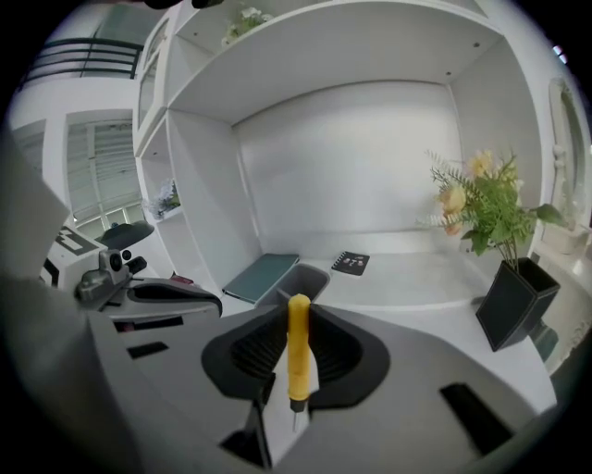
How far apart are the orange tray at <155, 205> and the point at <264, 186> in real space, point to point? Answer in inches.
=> not in the image
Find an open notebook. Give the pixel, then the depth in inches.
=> not found
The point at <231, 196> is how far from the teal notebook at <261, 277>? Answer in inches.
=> 10.4
